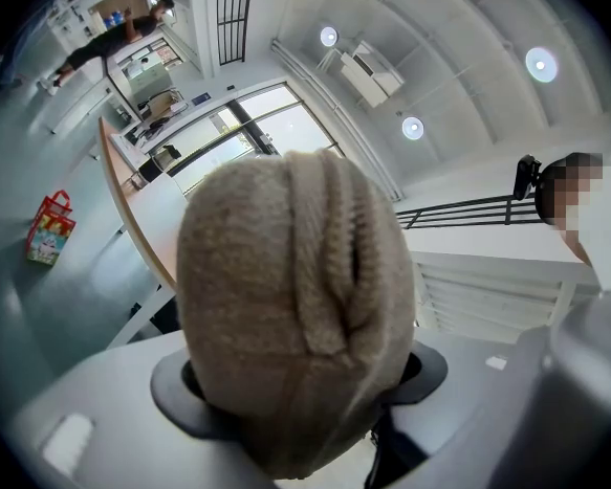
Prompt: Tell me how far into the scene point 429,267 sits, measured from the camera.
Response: 5.7 feet.

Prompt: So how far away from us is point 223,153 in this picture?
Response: 9.8 feet.

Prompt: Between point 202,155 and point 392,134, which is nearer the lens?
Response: Point 202,155.

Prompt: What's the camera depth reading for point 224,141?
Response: 9.7 feet.

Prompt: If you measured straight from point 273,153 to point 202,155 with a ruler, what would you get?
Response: 5.1 feet.

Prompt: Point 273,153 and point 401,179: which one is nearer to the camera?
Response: Point 273,153.

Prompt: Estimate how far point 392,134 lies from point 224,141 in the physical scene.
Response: 13.9 feet.

